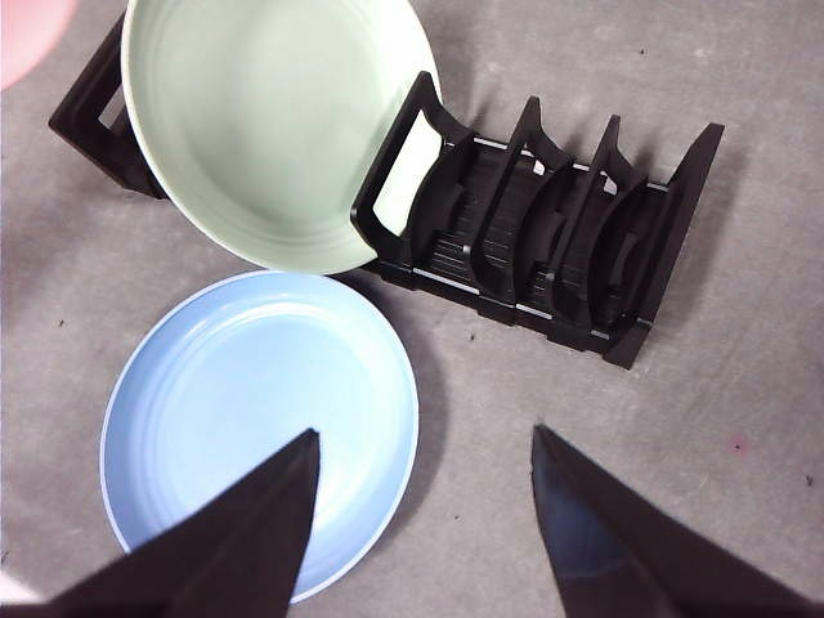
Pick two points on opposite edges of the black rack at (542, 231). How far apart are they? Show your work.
Actual size ~ 16.8 cm
Edge pixels: (384, 141), (679, 249)
Size in the image = sqrt((679 - 384)**2 + (249 - 141)**2) = 314 px
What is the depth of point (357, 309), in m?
0.359
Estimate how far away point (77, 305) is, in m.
0.432
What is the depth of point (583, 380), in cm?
34.8
